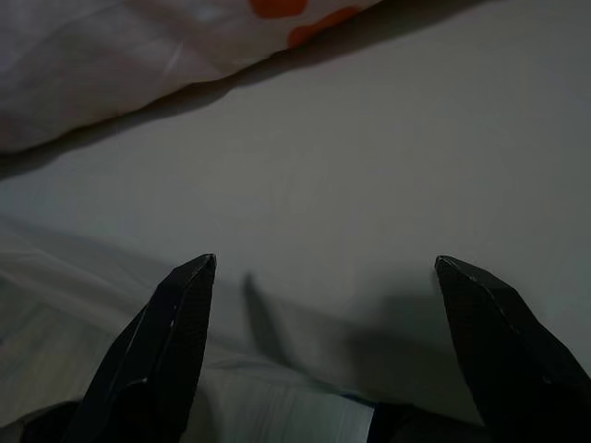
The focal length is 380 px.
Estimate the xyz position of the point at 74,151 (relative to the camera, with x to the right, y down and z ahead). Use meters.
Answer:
(-0.119, -0.037, 0.201)

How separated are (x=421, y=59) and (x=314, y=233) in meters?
0.104

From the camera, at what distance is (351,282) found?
0.139m

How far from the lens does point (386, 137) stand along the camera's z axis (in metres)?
0.164

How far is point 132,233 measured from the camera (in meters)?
0.176

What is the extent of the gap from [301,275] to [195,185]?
0.221ft

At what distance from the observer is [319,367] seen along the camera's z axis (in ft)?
0.509

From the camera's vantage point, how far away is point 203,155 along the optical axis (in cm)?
18.0

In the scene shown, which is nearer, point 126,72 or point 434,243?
point 434,243

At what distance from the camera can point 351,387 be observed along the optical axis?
152mm

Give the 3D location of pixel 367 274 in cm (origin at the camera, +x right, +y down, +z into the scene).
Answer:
(2.6, 2.0, 13.8)

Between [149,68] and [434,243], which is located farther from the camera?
[149,68]

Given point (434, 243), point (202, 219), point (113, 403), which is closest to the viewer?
point (113, 403)

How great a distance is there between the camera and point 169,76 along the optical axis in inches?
7.03

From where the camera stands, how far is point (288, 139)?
0.570 feet

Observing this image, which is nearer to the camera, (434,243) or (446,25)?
(434,243)

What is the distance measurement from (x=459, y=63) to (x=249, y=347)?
164 millimetres

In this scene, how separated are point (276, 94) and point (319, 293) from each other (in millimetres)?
101

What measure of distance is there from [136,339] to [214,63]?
0.147 metres

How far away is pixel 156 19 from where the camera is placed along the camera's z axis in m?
0.155

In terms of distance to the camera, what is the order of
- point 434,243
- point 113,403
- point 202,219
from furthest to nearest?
point 202,219
point 434,243
point 113,403

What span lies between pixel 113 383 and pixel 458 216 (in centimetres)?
12.1

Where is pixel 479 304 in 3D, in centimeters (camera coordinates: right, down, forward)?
(4.2, 1.9, 8.7)
